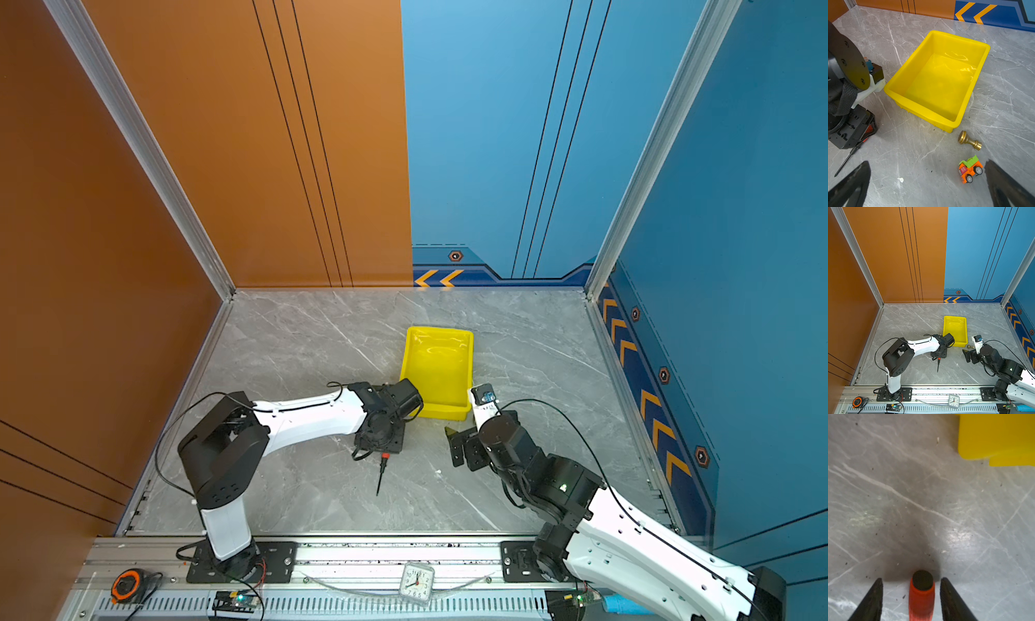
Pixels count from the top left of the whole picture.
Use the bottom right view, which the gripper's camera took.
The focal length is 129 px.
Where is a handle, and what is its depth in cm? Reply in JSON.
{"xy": [921, 602], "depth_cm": 9.1}
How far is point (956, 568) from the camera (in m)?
0.10
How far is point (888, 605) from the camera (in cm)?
11.3
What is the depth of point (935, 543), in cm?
9.6
